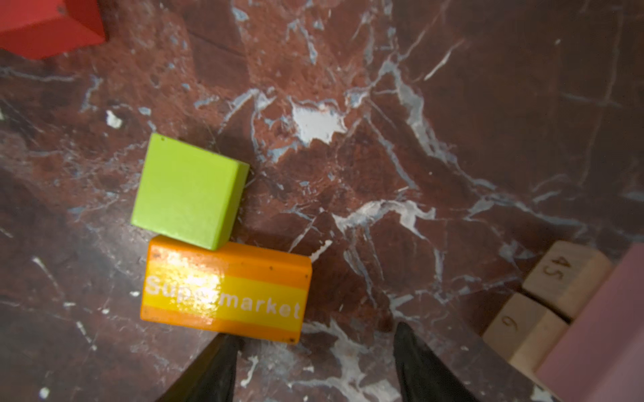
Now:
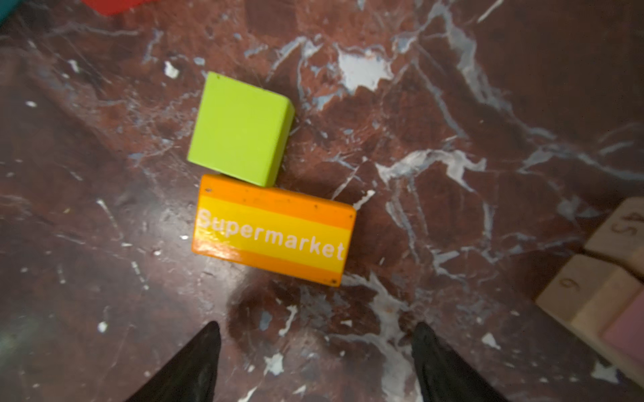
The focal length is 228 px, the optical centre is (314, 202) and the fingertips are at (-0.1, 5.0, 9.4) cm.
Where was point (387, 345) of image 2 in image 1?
[349, 387]
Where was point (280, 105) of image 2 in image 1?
[229, 167]
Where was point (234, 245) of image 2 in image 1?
[187, 310]
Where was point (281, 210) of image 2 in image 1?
[235, 273]
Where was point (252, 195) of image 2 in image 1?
[204, 259]
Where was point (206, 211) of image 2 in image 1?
[155, 277]
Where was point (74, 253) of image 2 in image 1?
[8, 317]
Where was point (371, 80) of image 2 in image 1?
[326, 133]
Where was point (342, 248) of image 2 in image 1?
[298, 307]
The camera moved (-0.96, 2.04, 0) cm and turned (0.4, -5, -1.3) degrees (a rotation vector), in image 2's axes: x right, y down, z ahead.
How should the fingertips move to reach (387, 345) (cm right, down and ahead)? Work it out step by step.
Match in image 1: (349, 387)
Lens distortion: small
Without the rotation = (349, 387) rotated by (-0.4, 5, 1.3) degrees = (366, 394)
Disparity in y = 394 - 345 = 49 px
Pixels from centre = 394 - 202 = 192 px
Depth = (focal length * move down - pixels from centre * move ahead) / disparity = (228 * 2.04 - 192 * 0) / 49 = (465.12 - 0) / 49 = 465.12 / 49 = 9.5 cm
Right of the camera ~ 3.1 cm
Down from the camera ~ 5.6 cm
Offset = (right, down, depth) - fingertips = (3.1, 5.6, 9.5) - (-0.1, 5.0, 9.4) = (3.2, 0.6, 0.1) cm
Between the fingers? maybe
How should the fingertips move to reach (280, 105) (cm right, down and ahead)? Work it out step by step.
Match in image 1: (229, 167)
Lens distortion: small
Without the rotation = (229, 167) rotated by (-0.4, 5, 1.3) degrees = (252, 168)
Disparity in y = 168 - 105 = 63 px
Pixels from centre = 168 - 202 = -34 px
Depth = (focal length * move down - pixels from centre * move ahead) / disparity = (228 * 2.04 - (-34) * 0) / 63 = (465.12 - 0) / 63 = 465.12 / 63 = 7.4 cm
Right of the camera = (x - centre x) * depth / focal length = (280 - 314) * 7.4 / 228 = -1.1 cm
Down from the camera = (y - centre y) * depth / focal length = (105 - 202) * 7.4 / 228 = -3.1 cm
Offset = (right, down, depth) - fingertips = (-1.1, -3.1, 7.4) - (-0.1, 5.0, 9.4) = (-1.0, -8.1, -2.0) cm
Between the fingers? no
